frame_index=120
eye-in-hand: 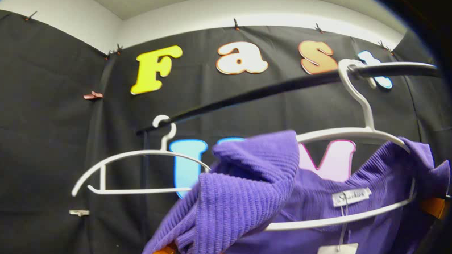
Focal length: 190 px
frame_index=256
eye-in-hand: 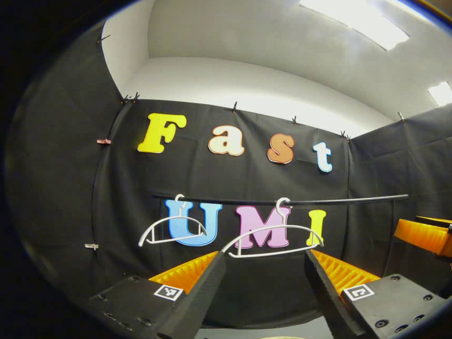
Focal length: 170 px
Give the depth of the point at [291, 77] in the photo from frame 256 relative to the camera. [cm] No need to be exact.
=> I'd estimate 189 centimetres.
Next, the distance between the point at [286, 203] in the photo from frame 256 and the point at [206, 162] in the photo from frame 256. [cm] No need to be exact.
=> Around 67 centimetres, point to point.
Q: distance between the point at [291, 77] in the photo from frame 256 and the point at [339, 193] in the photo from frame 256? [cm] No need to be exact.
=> Roughly 189 centimetres.
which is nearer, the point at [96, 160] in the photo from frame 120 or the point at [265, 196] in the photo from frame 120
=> I'd say the point at [265, 196] in the photo from frame 120.
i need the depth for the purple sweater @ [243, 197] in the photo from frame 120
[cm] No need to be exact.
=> 10 centimetres, roughly.
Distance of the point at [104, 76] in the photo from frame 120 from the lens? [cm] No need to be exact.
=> 96 centimetres from the camera.
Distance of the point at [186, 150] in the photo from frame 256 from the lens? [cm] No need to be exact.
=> Somewhere near 103 centimetres.
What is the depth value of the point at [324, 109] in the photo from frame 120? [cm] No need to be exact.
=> It's 69 centimetres away.
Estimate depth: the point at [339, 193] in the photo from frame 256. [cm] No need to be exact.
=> Looks like 105 centimetres.
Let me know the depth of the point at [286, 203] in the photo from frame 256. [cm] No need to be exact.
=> I'd say 45 centimetres.
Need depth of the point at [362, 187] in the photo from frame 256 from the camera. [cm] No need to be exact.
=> Estimated at 94 centimetres.
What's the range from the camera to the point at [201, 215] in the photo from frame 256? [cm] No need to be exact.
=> 93 centimetres, roughly.
